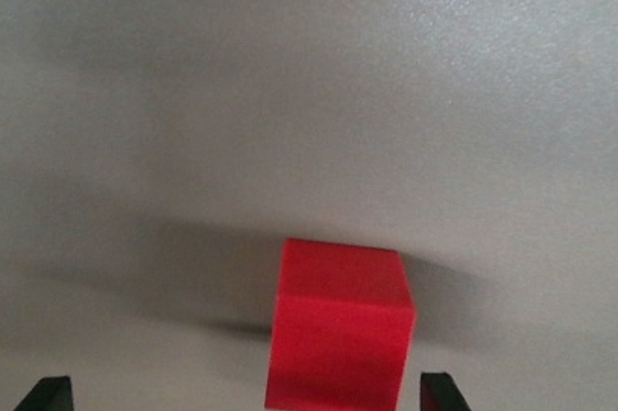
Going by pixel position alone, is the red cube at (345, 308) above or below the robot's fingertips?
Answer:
above
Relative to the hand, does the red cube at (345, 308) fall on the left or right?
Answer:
right
